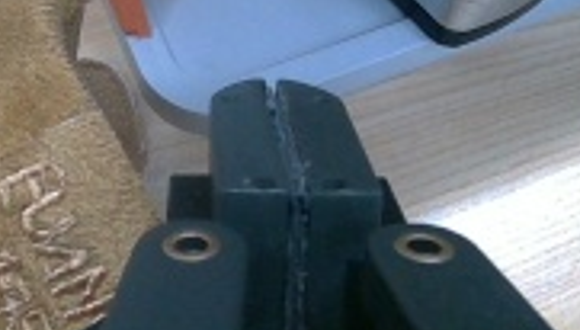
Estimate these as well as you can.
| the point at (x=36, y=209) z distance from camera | 8 centimeters. |
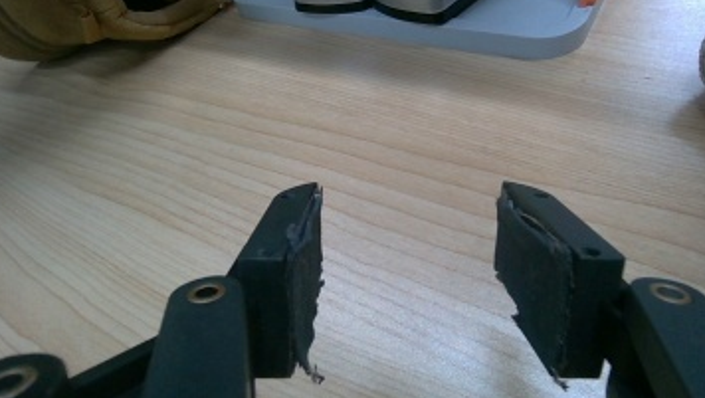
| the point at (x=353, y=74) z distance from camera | 24 centimeters. |
